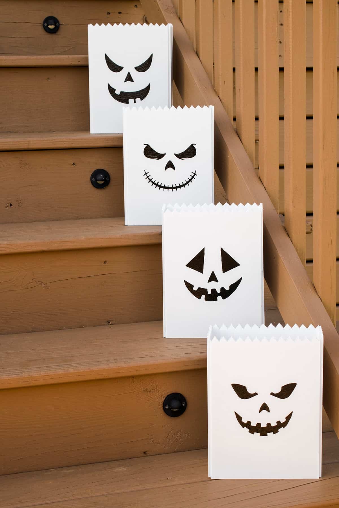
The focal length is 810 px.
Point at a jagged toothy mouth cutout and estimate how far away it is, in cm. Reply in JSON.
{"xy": [213, 292], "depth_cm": 163.9}
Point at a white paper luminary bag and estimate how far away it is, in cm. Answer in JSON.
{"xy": [265, 402], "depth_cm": 143.7}
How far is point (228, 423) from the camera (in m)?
1.441
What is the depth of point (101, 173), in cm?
193.0
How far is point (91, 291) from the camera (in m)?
1.736
